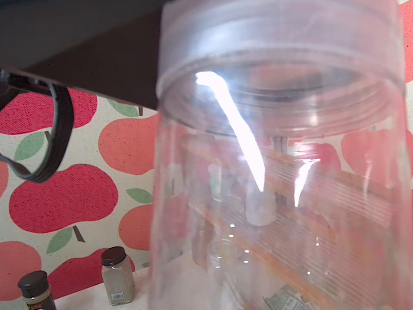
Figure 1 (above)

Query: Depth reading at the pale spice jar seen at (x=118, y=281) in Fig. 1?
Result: Close to 64.6cm.
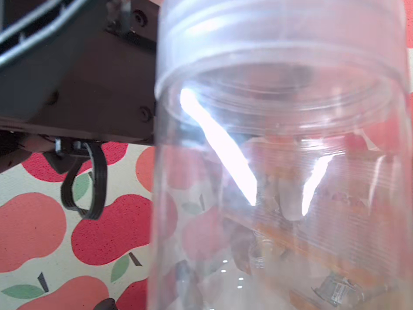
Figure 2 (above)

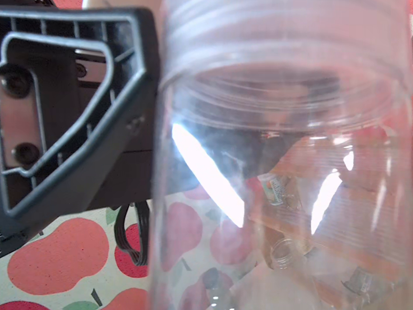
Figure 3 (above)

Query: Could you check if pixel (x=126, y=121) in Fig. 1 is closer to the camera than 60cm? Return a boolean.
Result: False
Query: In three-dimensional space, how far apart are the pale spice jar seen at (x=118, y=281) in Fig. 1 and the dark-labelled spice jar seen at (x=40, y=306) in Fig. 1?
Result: About 12.7cm, straight-line.
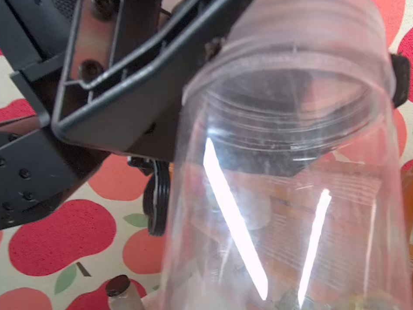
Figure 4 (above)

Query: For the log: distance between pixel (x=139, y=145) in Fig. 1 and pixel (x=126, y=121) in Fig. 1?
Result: I get 5.9cm.
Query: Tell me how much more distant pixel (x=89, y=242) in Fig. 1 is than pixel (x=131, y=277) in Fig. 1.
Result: About 10.2cm further away.
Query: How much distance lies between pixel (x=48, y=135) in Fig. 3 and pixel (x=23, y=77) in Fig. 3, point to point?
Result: About 1.5cm apart.
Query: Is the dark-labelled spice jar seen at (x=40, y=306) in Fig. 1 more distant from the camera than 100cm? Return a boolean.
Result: False
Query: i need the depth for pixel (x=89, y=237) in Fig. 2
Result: Maybe 73.8cm.
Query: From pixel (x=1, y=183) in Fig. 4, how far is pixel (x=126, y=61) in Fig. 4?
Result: About 13.4cm apart.
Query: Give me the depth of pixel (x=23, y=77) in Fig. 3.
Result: Close to 8.9cm.
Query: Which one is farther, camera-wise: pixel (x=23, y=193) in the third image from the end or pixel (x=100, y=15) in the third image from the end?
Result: The more distant is pixel (x=23, y=193) in the third image from the end.
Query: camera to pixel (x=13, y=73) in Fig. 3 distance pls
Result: The depth is 8.9cm.
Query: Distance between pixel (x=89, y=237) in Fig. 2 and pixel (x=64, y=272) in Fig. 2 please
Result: Roughly 8.5cm.
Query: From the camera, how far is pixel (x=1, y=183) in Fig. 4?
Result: Close to 18.2cm.
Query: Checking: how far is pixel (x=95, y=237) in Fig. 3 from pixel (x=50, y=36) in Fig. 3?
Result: That's roughly 71.9cm.
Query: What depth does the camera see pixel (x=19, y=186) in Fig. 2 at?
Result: I'd say 68.6cm.
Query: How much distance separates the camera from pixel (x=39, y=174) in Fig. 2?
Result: I'd estimate 69.1cm.
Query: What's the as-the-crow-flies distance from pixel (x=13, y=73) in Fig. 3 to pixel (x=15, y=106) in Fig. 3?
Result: Roughly 0.8cm in a straight line.
